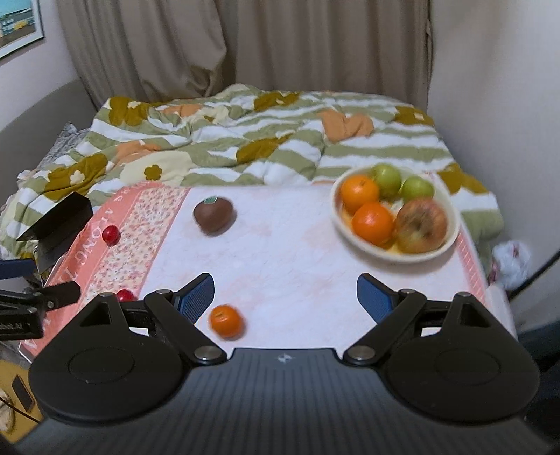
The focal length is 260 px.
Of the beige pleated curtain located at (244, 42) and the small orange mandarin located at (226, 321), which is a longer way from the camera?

The beige pleated curtain

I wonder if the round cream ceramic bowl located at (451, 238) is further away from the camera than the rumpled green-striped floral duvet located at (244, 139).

No

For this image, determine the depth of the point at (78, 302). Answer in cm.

About 30.1 centimetres

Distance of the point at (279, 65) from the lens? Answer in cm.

About 132.2 centimetres

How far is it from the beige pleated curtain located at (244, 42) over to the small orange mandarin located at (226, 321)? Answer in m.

About 1.407 metres

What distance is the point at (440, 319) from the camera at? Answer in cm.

About 7.8 centimetres

